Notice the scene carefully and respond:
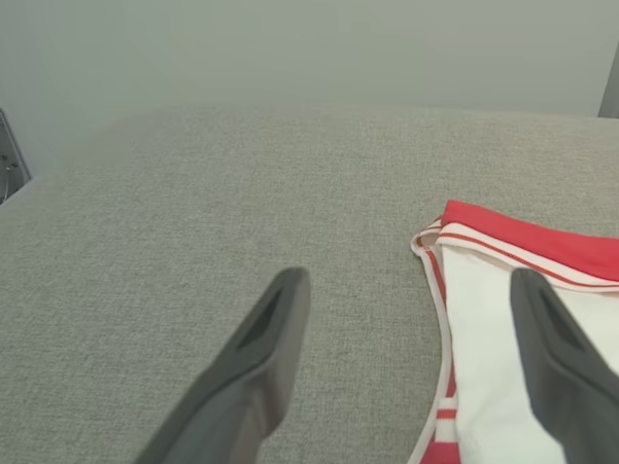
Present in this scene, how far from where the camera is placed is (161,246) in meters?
0.31

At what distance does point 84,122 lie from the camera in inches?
35.40

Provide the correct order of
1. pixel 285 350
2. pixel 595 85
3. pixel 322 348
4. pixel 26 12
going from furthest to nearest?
pixel 26 12
pixel 595 85
pixel 322 348
pixel 285 350

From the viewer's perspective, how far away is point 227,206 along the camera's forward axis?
0.34 m

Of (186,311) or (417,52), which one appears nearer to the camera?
(186,311)

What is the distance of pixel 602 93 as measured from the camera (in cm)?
71.8

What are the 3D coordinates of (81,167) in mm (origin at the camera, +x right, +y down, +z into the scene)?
(-175, -51, 425)

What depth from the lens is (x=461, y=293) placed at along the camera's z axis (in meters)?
0.22

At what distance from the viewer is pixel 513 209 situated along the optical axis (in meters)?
0.30

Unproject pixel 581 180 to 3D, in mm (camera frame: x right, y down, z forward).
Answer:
(194, -38, 331)

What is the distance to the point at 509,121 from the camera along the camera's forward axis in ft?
1.43

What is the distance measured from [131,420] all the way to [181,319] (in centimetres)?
5.5

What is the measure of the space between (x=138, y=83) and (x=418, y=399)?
2.542 ft

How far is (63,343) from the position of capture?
253 millimetres

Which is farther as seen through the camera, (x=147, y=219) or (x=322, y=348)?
(x=147, y=219)

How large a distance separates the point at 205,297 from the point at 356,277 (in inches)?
3.09

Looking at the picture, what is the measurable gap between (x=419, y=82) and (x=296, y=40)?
7.66 inches

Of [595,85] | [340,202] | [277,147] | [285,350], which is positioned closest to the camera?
[285,350]

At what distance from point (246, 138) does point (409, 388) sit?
27.8cm

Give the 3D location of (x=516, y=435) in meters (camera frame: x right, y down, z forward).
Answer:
(0.072, 0.072, 0.162)

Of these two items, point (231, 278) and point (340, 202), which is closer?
point (231, 278)

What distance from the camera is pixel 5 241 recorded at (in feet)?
1.12

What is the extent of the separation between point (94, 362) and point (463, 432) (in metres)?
0.17
